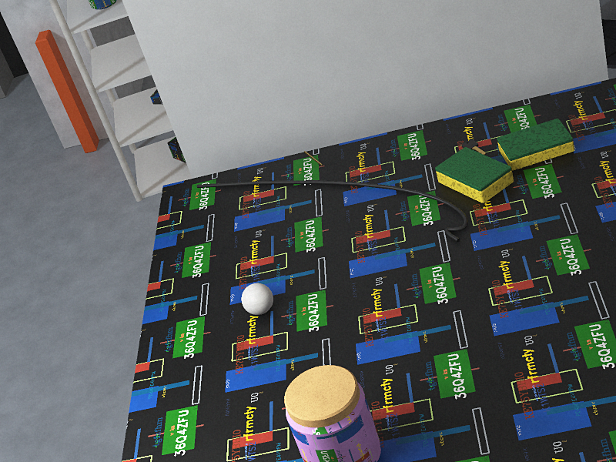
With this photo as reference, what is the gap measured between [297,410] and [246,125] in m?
0.942

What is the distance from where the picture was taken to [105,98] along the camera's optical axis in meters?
3.349

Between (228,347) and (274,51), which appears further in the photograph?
(274,51)

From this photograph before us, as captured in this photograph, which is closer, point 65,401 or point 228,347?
point 228,347

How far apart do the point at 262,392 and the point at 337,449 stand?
0.699ft

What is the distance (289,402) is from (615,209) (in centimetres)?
55.9

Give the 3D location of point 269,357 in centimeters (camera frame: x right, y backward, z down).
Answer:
(-5.0, -142.8, 16.3)

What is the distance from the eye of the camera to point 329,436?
1.178 meters

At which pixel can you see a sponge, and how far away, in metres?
(474, 175), 1.579 metres

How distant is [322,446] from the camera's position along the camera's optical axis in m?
1.187

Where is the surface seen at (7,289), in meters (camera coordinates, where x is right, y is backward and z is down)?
(-0.790, -2.917, 0.155)

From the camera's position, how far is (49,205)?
126.26 inches

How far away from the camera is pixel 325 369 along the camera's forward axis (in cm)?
122.3

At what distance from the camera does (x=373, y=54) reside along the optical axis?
195.8 centimetres

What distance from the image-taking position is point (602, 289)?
136.7cm

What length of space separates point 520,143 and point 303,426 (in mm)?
631

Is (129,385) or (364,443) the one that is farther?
(129,385)

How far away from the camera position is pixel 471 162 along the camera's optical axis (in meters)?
1.605
